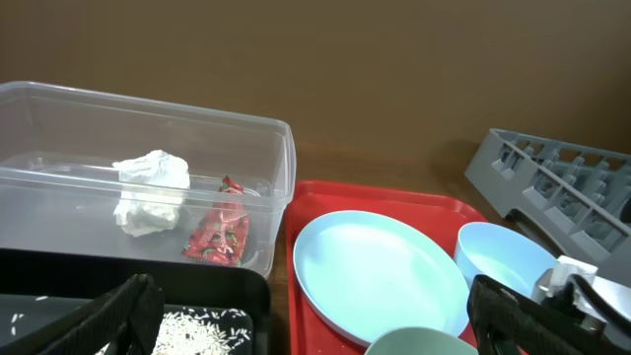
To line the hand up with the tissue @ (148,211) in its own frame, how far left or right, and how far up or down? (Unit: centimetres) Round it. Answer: 17 cm to the left / 10 cm down
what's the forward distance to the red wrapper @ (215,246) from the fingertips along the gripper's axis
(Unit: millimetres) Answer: 186 mm
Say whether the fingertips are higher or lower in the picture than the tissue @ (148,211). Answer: lower
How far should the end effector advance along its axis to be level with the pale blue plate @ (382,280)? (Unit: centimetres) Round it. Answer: 19 cm
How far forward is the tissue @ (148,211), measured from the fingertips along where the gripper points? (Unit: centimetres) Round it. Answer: 20 cm
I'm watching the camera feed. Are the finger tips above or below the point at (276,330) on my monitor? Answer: above
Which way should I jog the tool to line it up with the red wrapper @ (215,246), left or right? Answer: left
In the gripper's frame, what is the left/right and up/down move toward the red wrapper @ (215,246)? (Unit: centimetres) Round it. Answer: 10 cm to the left / 13 cm down
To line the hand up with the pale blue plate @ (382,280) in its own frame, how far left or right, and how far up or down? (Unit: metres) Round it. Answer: 0.07 m to the right / 0.18 m down
